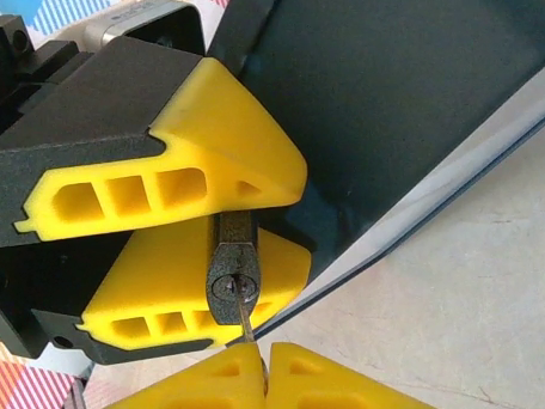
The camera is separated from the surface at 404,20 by 10 cm.
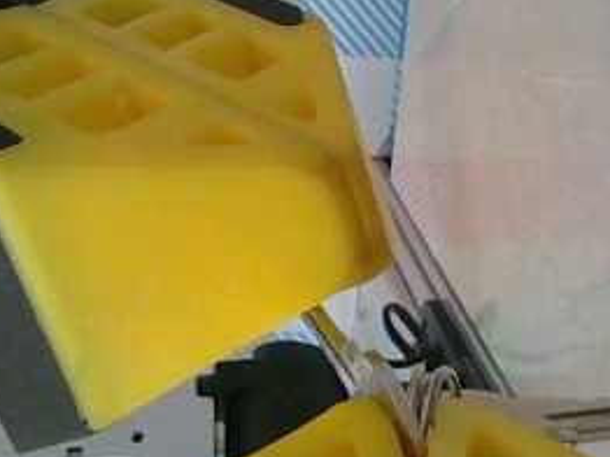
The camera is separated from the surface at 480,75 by 52 cm.
